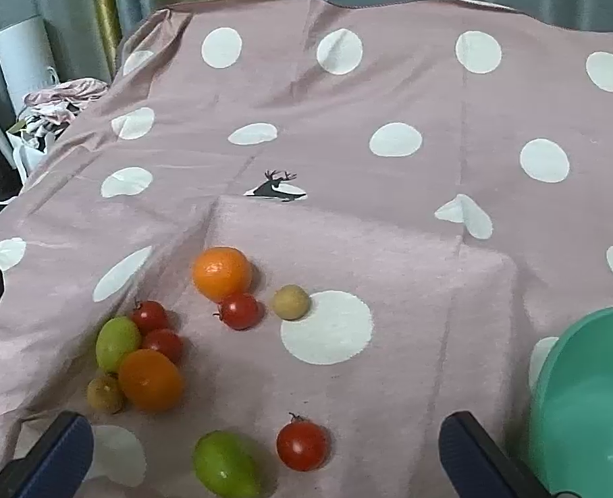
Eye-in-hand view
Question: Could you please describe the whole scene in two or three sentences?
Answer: Several small round items that look like fruit and tomatoes, in orange, red, green and tan, lie on a pink cloth with white spots. Part of a green container shows at the right edge, and two dark gripper fingers reach in from the bottom. Some bunched-up fabric and other household items are visible in the upper left background.

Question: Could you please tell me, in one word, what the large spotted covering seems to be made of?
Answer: Fabric

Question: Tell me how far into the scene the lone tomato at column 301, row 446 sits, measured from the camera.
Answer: Approx. 0.21 m

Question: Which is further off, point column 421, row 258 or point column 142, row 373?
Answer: Point column 421, row 258

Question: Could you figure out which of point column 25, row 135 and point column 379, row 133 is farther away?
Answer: Point column 25, row 135

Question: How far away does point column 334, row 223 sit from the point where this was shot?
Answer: Approx. 0.36 m

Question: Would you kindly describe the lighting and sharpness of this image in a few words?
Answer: Soft indoor lighting, slightly soft detail

